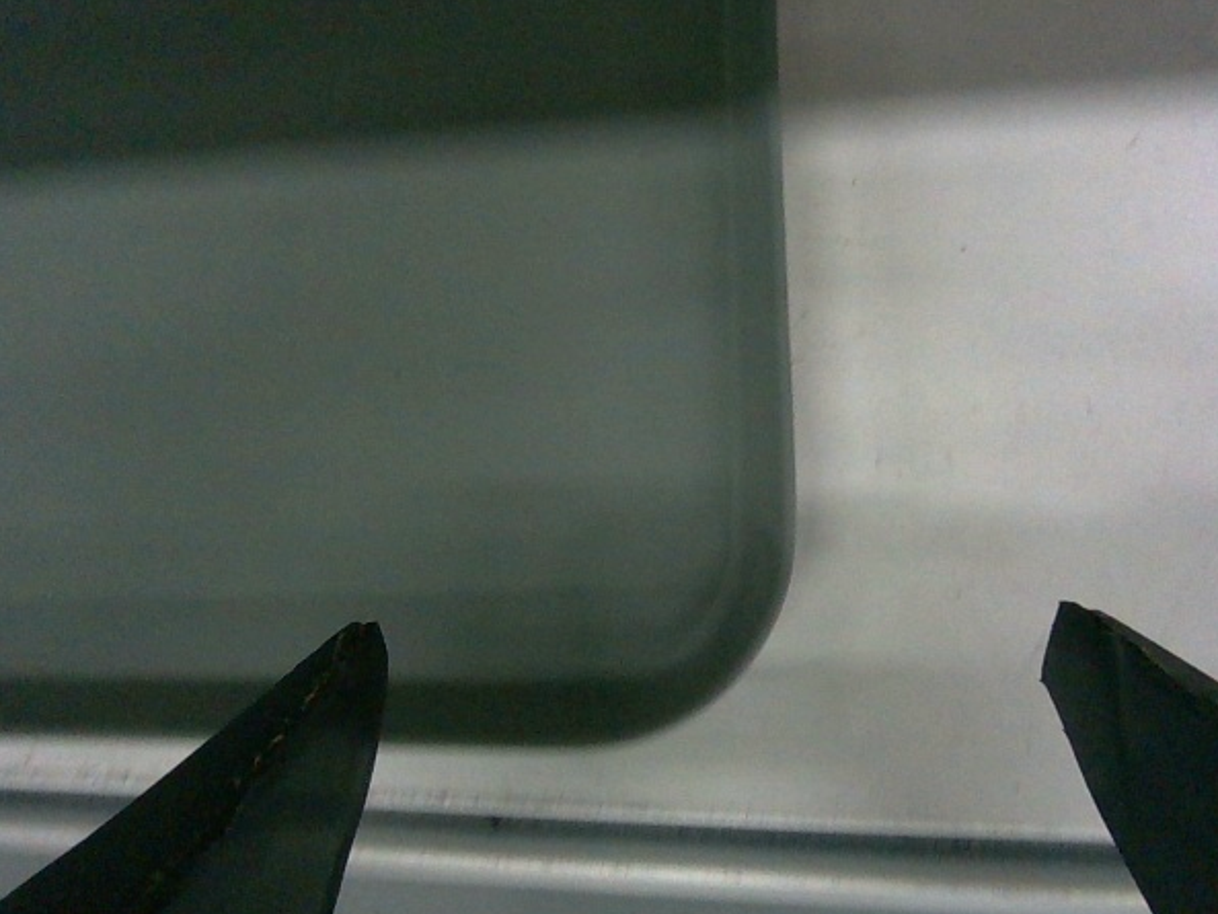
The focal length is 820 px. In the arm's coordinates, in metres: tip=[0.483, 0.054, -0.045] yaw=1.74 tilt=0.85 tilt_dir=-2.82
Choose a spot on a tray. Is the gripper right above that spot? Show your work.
Tray: at (378, 362)
Spot straight below the gripper: (733, 665)
Error right in the image ≈ -0.068 m
Error up in the image ≈ 0.057 m
Image right, in the arm's axes = (cos(yaw), sin(yaw)) = (cos(1.74), sin(1.74)) = (-0.168, 0.986)
Image up, in the arm's axes = (-sin(yaw), cos(yaw)) = (-0.986, -0.168)
Move = error right × image right + error up × image up = -0.068 × (-0.168, 0.986) + 0.057 × (-0.986, -0.168) = (-0.045, -0.077) m
New position = tip + move = (0.483, 0.054) + (-0.045, -0.077) = (0.438, -0.023) m
Distance to move = √((-0.045)² + (-0.077)²) = 0.089 m
Lined up (within 0.02 m)? 0.089 ≥ 0.02, so no
